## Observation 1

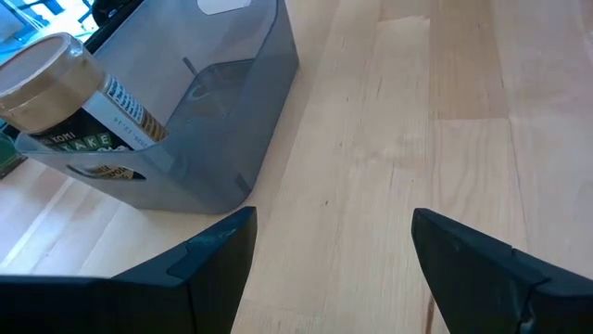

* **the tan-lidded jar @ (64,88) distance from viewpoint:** 0.156m
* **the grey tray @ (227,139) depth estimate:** 0.180m
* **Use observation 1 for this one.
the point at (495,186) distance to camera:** 0.166m
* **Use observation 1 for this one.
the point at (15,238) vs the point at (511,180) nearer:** The point at (511,180)
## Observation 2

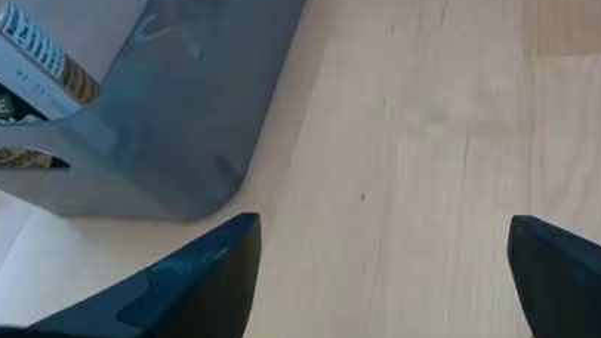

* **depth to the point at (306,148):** 0.213m
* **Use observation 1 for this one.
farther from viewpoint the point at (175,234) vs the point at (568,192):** The point at (175,234)
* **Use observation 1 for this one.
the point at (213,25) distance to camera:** 0.294m
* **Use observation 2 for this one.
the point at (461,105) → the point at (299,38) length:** 0.099m
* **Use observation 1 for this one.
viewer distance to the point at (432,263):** 0.089m
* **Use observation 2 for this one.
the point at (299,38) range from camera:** 0.255m
